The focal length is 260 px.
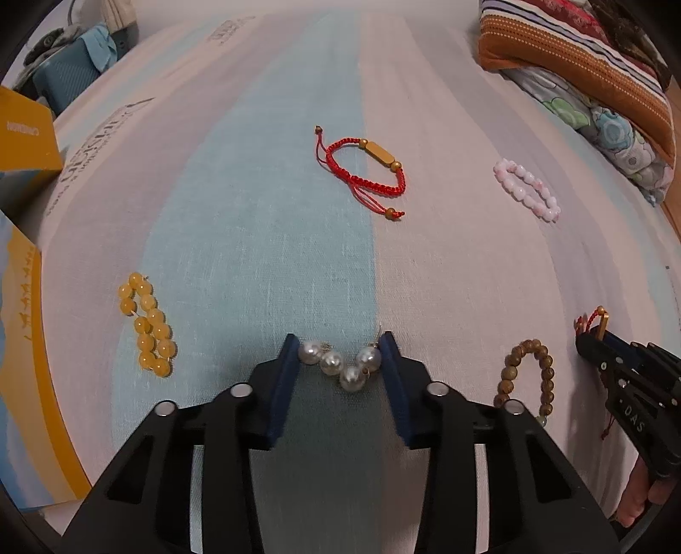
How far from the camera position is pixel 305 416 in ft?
0.351

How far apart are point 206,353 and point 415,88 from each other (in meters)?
0.390

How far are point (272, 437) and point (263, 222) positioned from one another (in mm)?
121

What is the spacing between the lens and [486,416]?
2.66 inches

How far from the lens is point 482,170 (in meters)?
0.198

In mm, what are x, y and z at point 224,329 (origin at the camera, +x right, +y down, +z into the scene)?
(-57, 25, 122)

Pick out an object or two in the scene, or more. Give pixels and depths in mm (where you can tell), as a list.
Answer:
- pearl strand [341, 365]
- bed [447, 264]: 146 mm

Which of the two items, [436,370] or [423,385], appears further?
[436,370]

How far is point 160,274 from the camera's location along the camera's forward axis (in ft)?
0.431

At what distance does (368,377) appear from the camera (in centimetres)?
11.5

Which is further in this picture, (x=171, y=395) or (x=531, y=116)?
(x=531, y=116)

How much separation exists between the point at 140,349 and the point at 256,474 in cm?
8.8

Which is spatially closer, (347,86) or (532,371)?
(532,371)

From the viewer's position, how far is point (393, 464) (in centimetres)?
9.9

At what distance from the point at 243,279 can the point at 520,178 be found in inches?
10.41

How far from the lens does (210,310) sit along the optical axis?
125 millimetres

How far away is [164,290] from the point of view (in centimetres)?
12.7

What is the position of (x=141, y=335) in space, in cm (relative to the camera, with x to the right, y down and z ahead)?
(-10.8, 3.0, 11.2)
